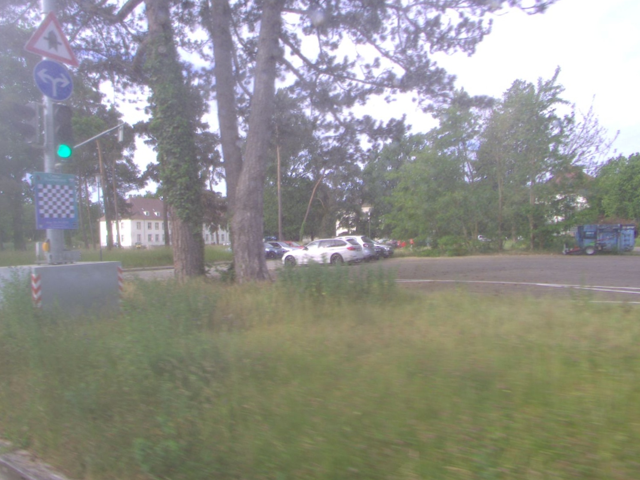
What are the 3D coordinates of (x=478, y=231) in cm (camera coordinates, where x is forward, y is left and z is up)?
(2839, -1024, 53)

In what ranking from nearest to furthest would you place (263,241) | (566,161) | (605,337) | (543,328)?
(605,337) < (543,328) < (263,241) < (566,161)

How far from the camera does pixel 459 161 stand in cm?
2669

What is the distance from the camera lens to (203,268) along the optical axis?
936 cm

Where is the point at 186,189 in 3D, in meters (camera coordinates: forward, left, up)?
(9.12, 2.95, 1.08)

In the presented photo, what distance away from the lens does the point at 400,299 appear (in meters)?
7.29

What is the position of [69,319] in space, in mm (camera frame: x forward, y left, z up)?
(5118, 3184, -965)

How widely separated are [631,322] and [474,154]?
22446mm

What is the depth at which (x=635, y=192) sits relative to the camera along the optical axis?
209ft

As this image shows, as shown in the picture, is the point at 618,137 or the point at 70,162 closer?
the point at 70,162

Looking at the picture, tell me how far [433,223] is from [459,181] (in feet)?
15.9

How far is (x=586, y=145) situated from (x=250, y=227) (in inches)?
984

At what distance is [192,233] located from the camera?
30.3ft

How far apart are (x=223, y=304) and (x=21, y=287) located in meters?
3.21

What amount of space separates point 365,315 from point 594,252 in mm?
24132

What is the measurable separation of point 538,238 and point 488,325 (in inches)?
964

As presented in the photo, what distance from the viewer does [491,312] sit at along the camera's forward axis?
6.10 m

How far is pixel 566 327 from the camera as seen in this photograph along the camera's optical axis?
5.17m

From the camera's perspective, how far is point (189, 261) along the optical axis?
919 cm

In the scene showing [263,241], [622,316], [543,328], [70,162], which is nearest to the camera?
[543,328]

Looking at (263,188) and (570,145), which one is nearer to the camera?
(263,188)

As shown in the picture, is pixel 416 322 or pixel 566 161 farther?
pixel 566 161

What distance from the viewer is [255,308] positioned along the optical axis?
257 inches
